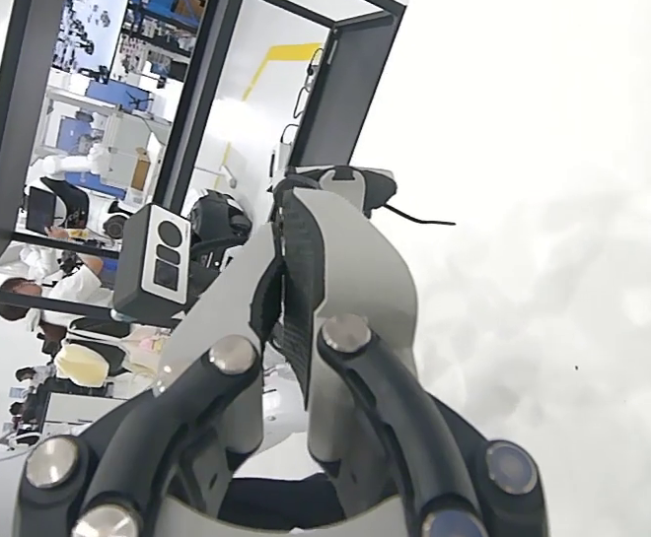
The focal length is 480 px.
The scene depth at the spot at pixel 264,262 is 4.4 inches.
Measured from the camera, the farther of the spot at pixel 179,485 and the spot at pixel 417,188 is the spot at pixel 417,188.
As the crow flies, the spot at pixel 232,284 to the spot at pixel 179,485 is 1.6 inches.
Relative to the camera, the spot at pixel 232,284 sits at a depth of 4.2 inches.
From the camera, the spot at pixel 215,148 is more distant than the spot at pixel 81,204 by 53.5 inches.
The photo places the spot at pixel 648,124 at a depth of 11.3 inches.
